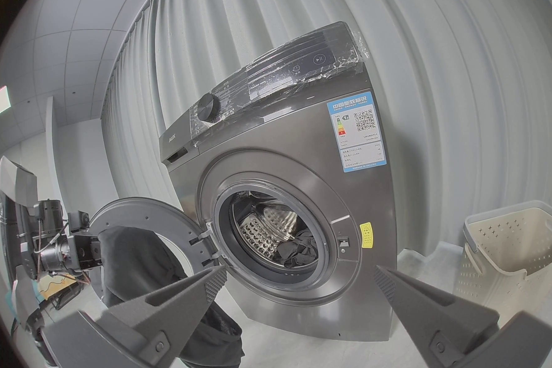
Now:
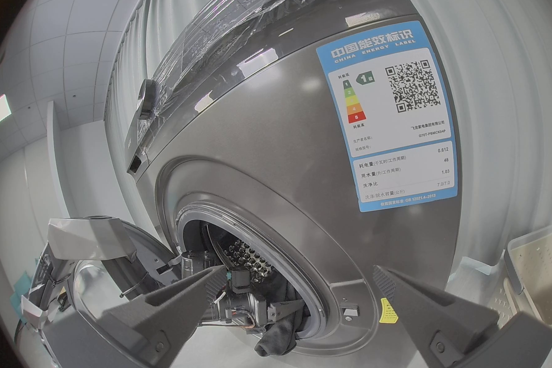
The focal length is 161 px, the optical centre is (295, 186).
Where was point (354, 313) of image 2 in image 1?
[346, 244]
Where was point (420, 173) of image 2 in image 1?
[368, 154]
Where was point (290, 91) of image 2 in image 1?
[315, 120]
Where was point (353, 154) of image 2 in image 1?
[340, 147]
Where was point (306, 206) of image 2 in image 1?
[319, 172]
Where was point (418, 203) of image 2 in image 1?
[368, 167]
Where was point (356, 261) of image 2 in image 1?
[344, 200]
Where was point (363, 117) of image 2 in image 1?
[344, 133]
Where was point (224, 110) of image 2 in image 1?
[279, 124]
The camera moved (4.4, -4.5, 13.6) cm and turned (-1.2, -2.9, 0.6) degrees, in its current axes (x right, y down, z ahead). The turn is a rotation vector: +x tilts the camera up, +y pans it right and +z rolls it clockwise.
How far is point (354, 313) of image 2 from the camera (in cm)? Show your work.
Same point in image 1: (346, 244)
Lens distortion: too large to triangulate
Depth by eye ≈ 15.2 cm
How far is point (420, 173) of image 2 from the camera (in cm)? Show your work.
Same point in image 1: (368, 154)
Lens distortion: too large to triangulate
Depth by eye ≈ 8.1 cm
